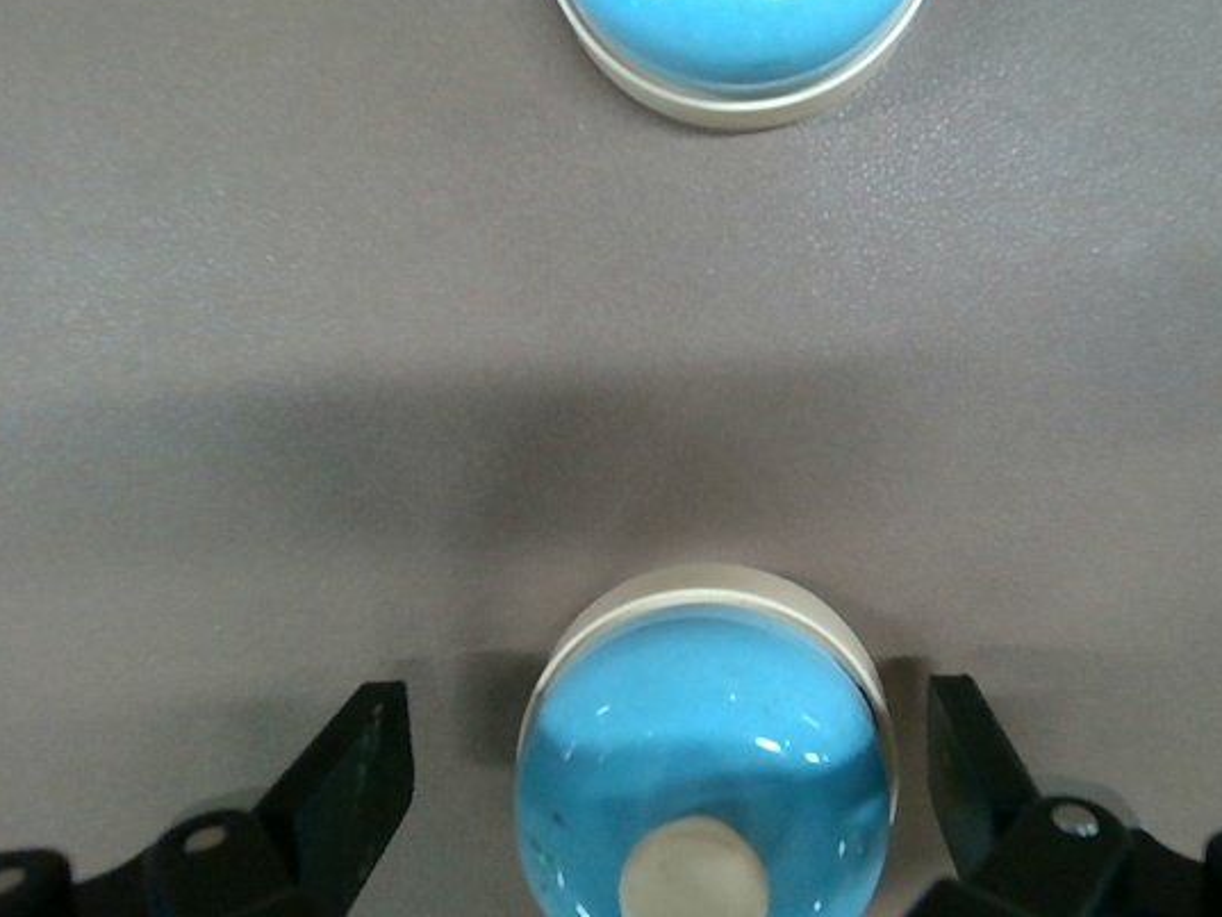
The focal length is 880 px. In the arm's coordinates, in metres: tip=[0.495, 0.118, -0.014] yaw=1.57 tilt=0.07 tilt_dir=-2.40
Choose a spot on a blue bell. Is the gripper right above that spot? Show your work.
Blue bell: pixel (704, 758)
Going straight down, the gripper lands at: (668, 694)
Offset right in the image ≈ 0.010 m
Offset up in the image ≈ 0.011 m, ignoring height (the point only appears below the landing spot because of the viewpoint)
Image right, in the arm's axes = (cos(yaw), sin(yaw)) = (cos(1.57), sin(1.57)) = (0.001, 1.000)
Image up, in the arm's axes = (-sin(yaw), cos(yaw)) = (-1.000, 0.001)
Move = offset right × image right + offset up × image up = 0.010 × (0.001, 1.000) + 0.011 × (-1.000, 0.001) = (-0.011, 0.010) m
Target = tip + move = (0.495, 0.118) + (-0.011, 0.010) = (0.484, 0.128) m
Distance to move = √((-0.011)² + 0.010²) = 0.015 m
Lined up (within 0.02 m)? 0.015 < 0.02, so yes
